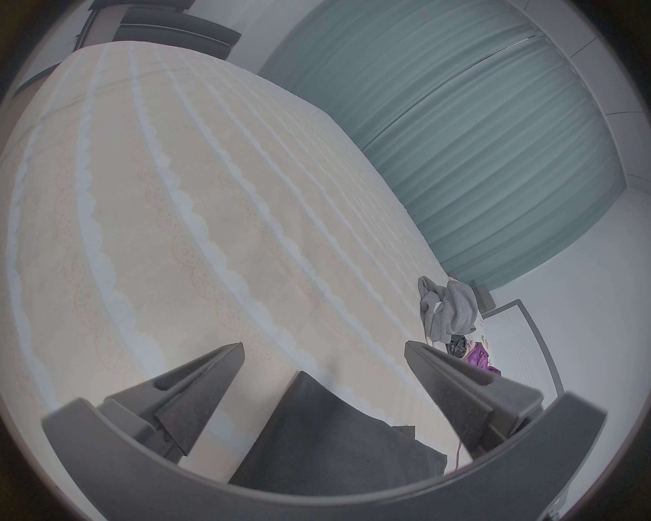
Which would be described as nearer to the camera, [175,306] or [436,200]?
[175,306]

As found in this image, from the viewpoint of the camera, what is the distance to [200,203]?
0.132 m

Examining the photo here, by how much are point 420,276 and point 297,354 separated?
18.20 inches

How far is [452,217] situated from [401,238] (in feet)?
3.420

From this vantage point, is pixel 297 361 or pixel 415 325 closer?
pixel 297 361

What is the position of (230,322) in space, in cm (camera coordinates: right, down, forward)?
(-6.6, 4.4, 11.1)

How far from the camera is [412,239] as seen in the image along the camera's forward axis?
71.0cm

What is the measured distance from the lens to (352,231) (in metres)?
0.307

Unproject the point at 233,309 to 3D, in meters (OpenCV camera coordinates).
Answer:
(-0.067, 0.036, 0.117)

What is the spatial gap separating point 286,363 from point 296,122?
1.824 feet

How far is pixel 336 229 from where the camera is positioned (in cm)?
27.1

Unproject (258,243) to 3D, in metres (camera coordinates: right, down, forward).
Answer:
(-0.062, -0.016, 0.159)

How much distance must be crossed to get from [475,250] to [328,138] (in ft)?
4.827

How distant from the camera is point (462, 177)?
1.051 metres

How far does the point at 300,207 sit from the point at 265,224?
0.073 m

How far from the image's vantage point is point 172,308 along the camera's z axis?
0.088 m

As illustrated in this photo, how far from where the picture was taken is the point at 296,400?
103 millimetres

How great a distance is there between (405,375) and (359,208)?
34.4cm

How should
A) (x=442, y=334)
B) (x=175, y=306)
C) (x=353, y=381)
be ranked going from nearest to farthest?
(x=175, y=306) → (x=353, y=381) → (x=442, y=334)

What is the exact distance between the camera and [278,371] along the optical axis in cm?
11.7

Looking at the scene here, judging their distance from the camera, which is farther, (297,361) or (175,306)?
(297,361)

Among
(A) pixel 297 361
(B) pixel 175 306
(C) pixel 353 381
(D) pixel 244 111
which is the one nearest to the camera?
(B) pixel 175 306

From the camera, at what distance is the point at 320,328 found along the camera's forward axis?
0.163 m
